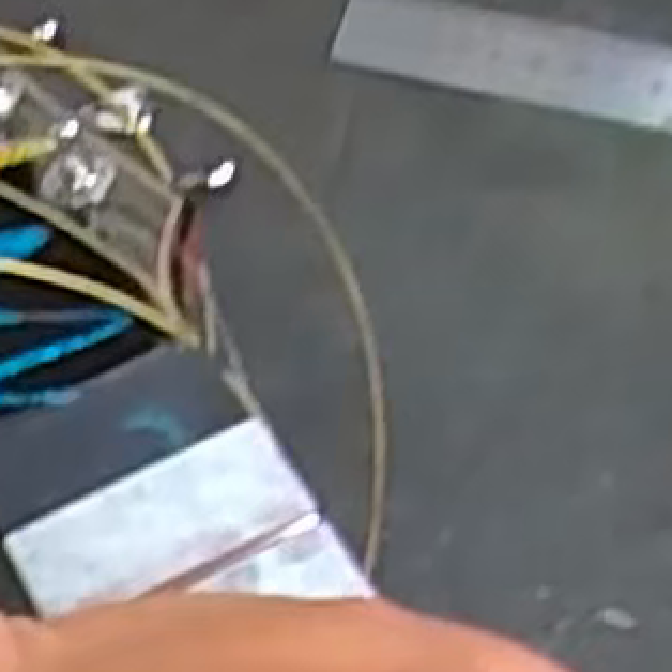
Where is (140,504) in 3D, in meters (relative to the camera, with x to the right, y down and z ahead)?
(-0.029, 0.025, 0.250)

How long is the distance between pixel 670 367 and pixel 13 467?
182 mm

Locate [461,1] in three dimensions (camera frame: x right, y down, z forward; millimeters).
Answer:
(31, -85, 443)

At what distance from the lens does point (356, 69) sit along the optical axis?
0.43 meters

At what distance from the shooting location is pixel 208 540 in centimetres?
24.8

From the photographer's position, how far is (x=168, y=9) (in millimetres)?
439

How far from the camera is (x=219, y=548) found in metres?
0.25

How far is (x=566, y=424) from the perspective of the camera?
0.38 metres

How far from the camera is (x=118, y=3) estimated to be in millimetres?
448

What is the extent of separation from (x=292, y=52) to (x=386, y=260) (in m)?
0.07

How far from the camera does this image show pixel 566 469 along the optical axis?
374mm

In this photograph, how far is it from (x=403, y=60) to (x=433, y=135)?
2.4 cm

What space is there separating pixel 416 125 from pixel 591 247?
54 millimetres

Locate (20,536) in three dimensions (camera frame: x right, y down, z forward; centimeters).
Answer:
(-4.7, 3.0, 24.8)

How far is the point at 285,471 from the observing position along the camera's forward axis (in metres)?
0.26

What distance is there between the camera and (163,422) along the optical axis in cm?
25.8
